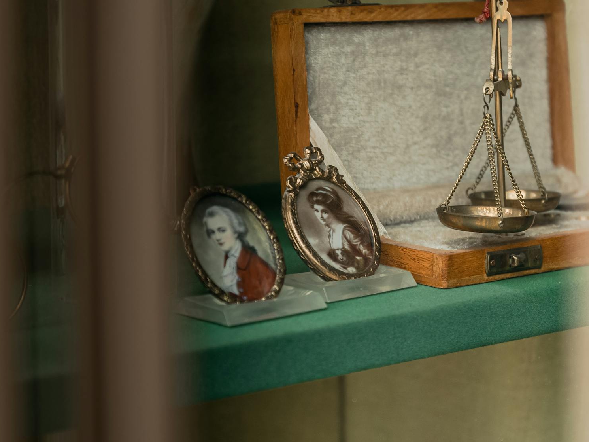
Actual length of the frosted glass stand at [251, 309], please. (in cm) Roughly is fine. Digits only. -> 7
I'd like the distance from the camera to the wooden box. (in cm) Roughly is fine. Digits only. -> 74
How far is the metal chain at [492, 162] from where the picture was taken in cm? Roughly is fine. Digits only. -> 70
How far away does the frosted glass stand at [251, 309] sit from the point where this was shot in cm? Roughly is fine. Digits only. -> 59
